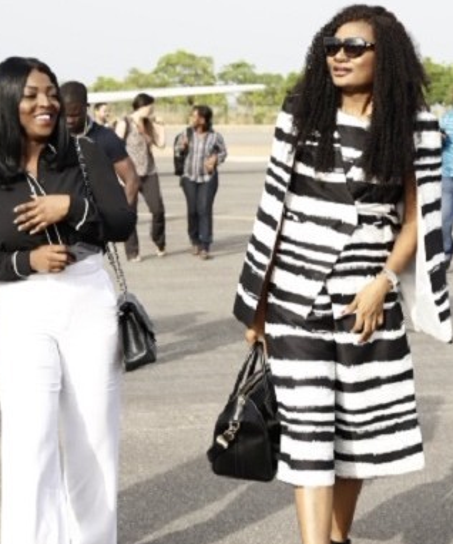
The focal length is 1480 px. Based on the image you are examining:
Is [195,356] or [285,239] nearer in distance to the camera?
[285,239]

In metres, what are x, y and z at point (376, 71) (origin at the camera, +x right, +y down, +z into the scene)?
(0.46, -0.61, 4.49)

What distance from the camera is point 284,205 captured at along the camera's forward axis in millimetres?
4544

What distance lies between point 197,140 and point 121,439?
30.7 ft

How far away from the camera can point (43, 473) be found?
4.65 metres

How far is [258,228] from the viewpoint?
4.58 metres

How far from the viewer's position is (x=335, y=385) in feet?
15.1

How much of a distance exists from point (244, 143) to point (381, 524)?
54.8 m

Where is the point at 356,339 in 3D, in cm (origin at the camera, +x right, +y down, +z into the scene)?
(40, 21, 453)

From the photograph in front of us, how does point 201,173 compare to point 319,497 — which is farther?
point 201,173

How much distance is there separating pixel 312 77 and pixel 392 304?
75 cm

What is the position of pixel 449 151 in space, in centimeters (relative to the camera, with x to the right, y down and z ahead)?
(210, -113, 1386)

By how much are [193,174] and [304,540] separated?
38.7ft

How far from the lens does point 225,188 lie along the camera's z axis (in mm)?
29121

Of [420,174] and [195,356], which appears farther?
[195,356]

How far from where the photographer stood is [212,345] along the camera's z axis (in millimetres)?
10224

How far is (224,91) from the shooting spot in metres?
36.0

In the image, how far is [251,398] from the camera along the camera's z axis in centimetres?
458

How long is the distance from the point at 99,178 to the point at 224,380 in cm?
411

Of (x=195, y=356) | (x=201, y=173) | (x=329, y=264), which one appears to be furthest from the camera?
(x=201, y=173)

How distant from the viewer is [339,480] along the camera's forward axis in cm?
474

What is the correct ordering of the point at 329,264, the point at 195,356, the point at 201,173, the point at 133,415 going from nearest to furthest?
the point at 329,264, the point at 133,415, the point at 195,356, the point at 201,173

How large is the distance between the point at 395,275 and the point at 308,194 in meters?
0.37
